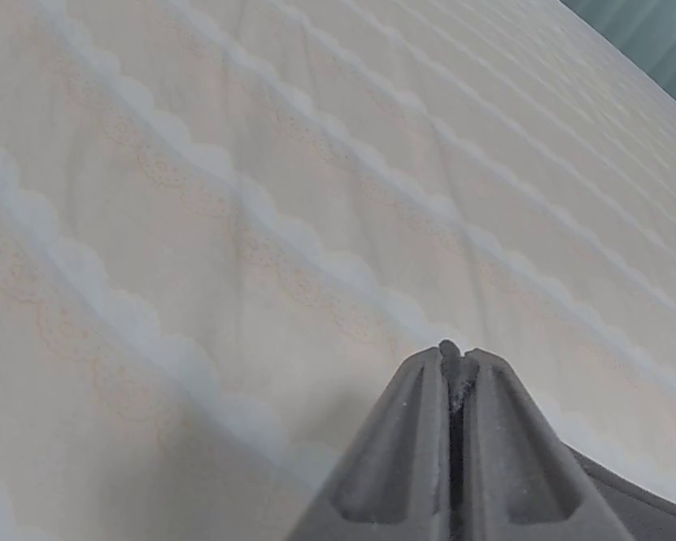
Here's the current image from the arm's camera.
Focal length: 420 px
point-to-point distance the surface at x=649, y=166–the surface at x=661, y=150: 119mm
distance the surface at x=646, y=83 to the surface at x=485, y=207: 857mm
depth reading for the surface at x=646, y=83: 734mm
the surface at x=418, y=17 observed depth: 379mm
the surface at x=93, y=28 z-depth: 206mm
measured depth of the surface at x=649, y=166: 429mm
the surface at x=71, y=141 distance from lens: 175mm
